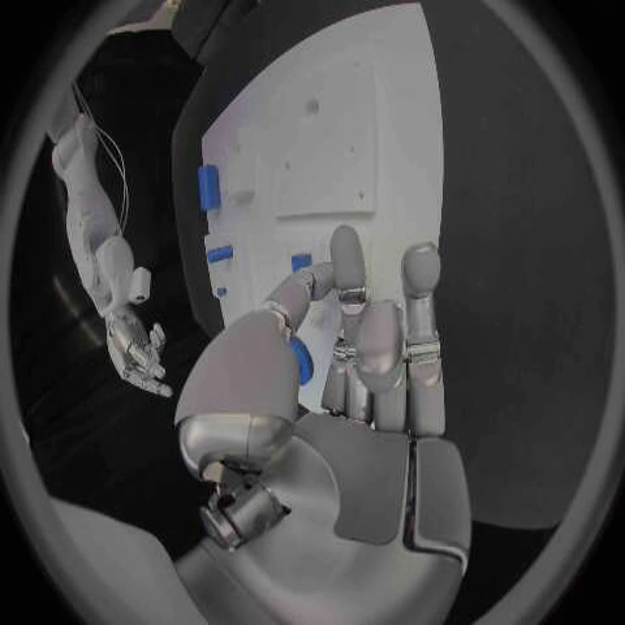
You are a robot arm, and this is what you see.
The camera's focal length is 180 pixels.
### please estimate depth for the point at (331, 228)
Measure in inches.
Looking through the camera, the point at (331, 228) is about 6.0 inches away.

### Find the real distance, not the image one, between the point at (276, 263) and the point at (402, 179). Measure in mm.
Taking depth into account, the point at (276, 263) and the point at (402, 179) are 152 millimetres apart.

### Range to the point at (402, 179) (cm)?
From the viewpoint of this photo, the point at (402, 179) is 10.5 centimetres away.

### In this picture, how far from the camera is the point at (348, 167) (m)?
The camera is separated from the point at (348, 167) by 0.120 metres.

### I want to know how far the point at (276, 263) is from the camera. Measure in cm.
The estimated depth of the point at (276, 263) from the camera is 20.5 centimetres.

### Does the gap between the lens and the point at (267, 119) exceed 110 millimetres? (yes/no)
Yes.

